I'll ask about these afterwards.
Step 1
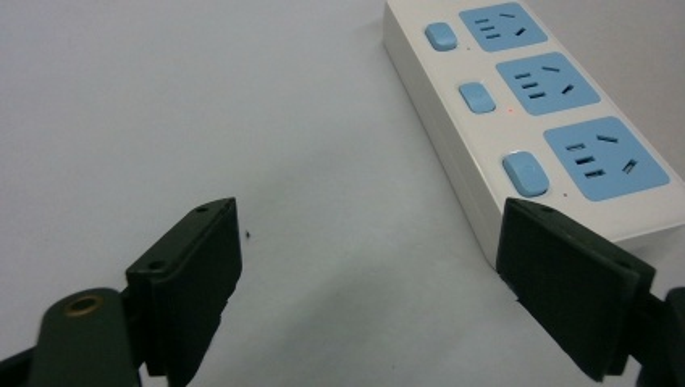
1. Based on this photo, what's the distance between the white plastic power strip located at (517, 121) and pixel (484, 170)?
3.1 centimetres
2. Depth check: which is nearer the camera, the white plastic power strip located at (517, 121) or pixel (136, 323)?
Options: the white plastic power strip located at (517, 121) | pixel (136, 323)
pixel (136, 323)
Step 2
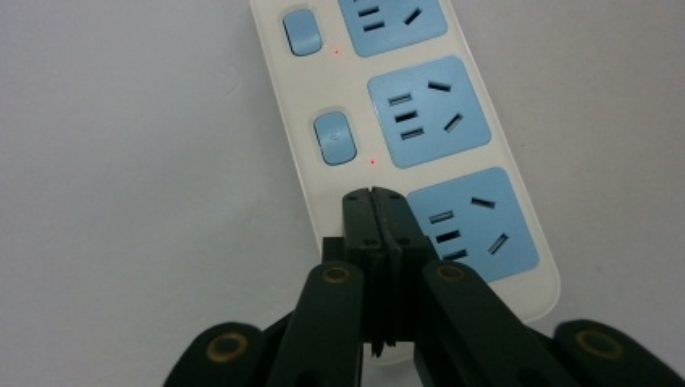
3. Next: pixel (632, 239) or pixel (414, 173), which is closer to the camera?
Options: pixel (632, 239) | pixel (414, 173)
pixel (414, 173)
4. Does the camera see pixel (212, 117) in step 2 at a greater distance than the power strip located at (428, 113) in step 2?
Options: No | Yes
Yes
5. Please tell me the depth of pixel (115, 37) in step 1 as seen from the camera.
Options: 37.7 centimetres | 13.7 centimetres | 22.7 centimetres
22.7 centimetres
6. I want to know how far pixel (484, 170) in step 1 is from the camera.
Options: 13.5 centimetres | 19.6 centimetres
13.5 centimetres
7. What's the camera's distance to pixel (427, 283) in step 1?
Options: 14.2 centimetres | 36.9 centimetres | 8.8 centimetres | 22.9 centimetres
14.2 centimetres
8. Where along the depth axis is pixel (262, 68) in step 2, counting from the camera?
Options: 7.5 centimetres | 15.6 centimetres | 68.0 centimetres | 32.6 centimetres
15.6 centimetres
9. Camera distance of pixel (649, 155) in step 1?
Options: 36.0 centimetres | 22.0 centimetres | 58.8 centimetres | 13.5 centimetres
13.5 centimetres
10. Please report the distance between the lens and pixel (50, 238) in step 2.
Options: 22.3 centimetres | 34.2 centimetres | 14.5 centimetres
14.5 centimetres
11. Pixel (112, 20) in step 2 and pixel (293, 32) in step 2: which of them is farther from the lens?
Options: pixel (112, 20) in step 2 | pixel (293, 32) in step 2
pixel (112, 20) in step 2
